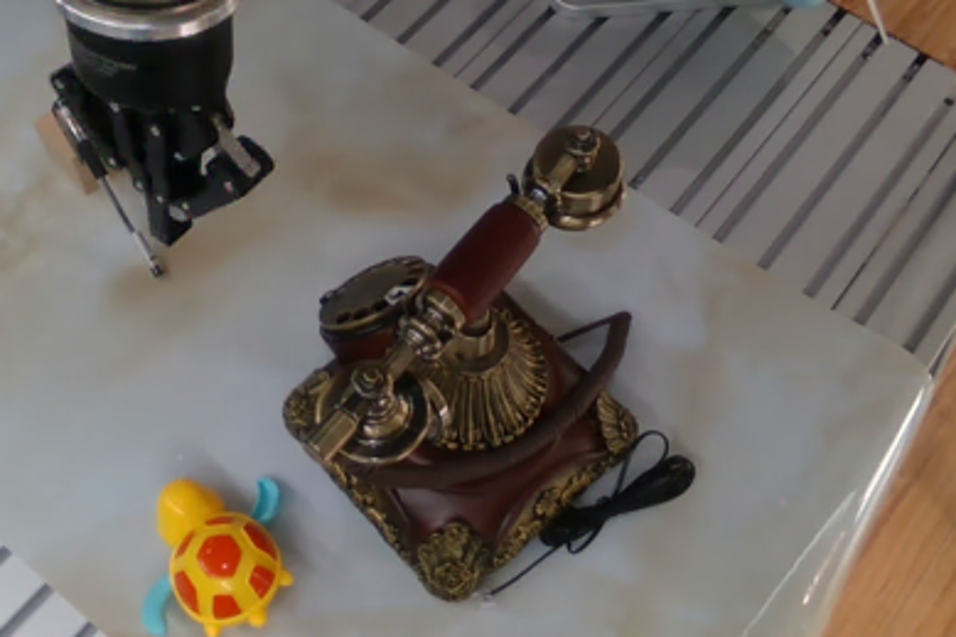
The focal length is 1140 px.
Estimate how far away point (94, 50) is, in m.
0.495
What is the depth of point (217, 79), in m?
0.524
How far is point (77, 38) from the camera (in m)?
0.499
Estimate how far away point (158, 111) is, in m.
0.544
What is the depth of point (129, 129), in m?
0.560
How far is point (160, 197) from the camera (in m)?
0.592
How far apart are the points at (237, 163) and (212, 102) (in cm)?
3.3
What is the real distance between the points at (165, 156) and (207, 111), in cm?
4.1
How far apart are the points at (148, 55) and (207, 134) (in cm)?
5.5
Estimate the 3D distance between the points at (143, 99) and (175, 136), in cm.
4.2
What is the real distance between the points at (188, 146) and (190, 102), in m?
0.035
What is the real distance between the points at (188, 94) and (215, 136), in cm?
2.9
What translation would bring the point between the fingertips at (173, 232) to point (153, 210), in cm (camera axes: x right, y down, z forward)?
-0.5, -1.1, -2.6
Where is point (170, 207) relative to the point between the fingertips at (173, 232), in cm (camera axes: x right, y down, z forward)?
0.5, -1.2, -3.0
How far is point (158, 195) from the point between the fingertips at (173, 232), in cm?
4.6
